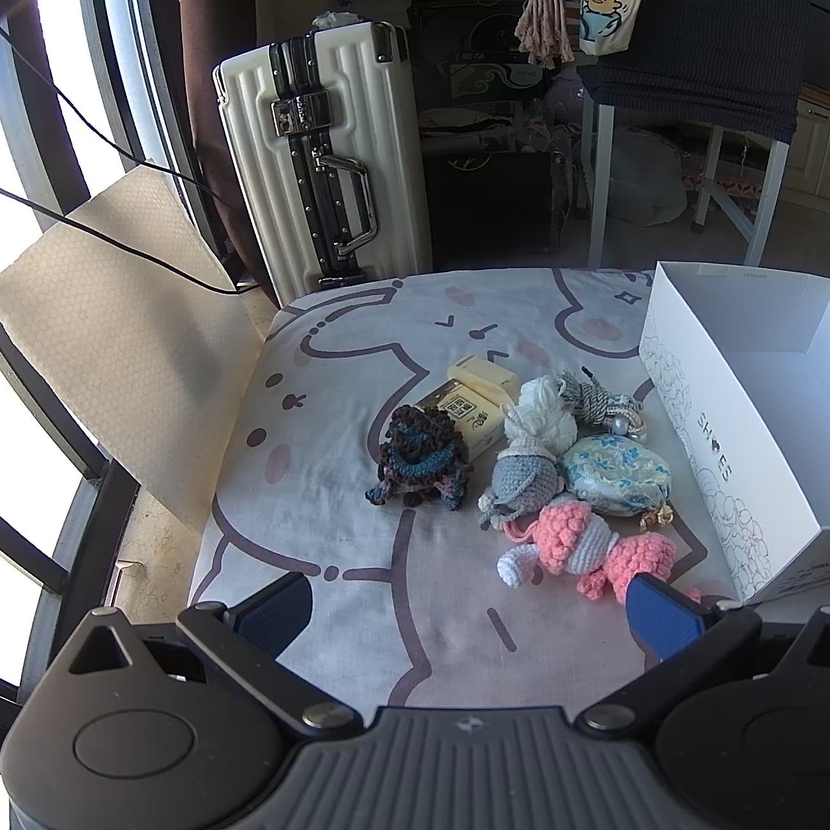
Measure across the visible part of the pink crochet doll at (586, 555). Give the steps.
True size ≈ 6.0 cm
Edges: (580, 593), (594, 513)
Apparent size = √((594 − 580)² + (593 − 513)²) = 81 px
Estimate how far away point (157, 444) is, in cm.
39.0
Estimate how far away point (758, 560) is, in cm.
29.6
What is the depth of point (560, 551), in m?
0.320
